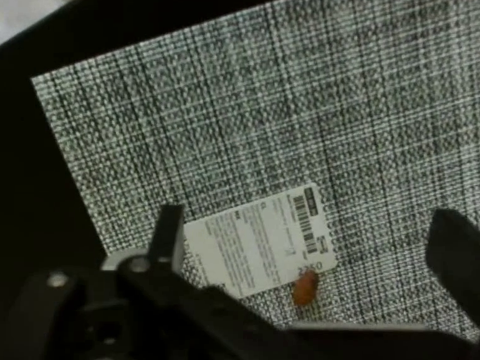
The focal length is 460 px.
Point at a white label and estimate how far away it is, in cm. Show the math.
Position in the image: (259, 243)
Edge pixels: (195, 266), (326, 224)
Size in the image = √((326 − 195)² + (266 − 224)²) = 138 px
True size ≈ 6.2 cm
Depth = focal length × true size ÷ size in the image = 460 × 6.2 ÷ 138 = 20.7 cm
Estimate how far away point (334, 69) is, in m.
0.18
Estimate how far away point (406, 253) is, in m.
0.22
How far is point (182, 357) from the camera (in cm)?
9.6
